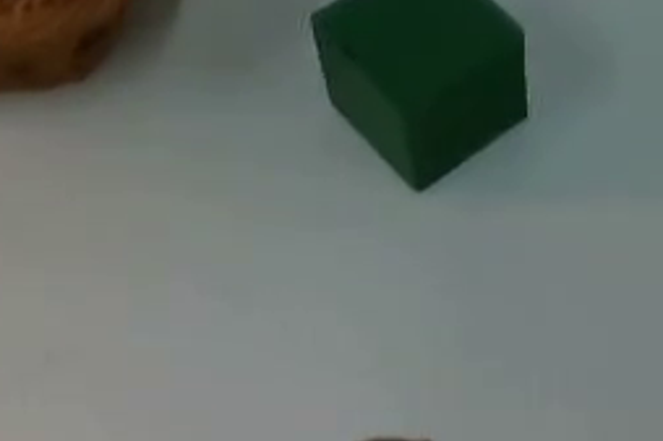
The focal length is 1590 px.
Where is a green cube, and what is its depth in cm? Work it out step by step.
Location: (418, 50)
Opposite edges: (345, 117), (502, 9)
Size in pixels = sqrt((502 - 345)**2 + (117 - 9)**2) = 191 px
Actual size ~ 6.6 cm
Distance from the camera = focal length * actual size / size in pixels = 1590 * 6.6 / 191 = 54.9 cm
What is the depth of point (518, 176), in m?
0.529
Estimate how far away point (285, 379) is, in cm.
49.0
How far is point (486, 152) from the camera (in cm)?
53.5
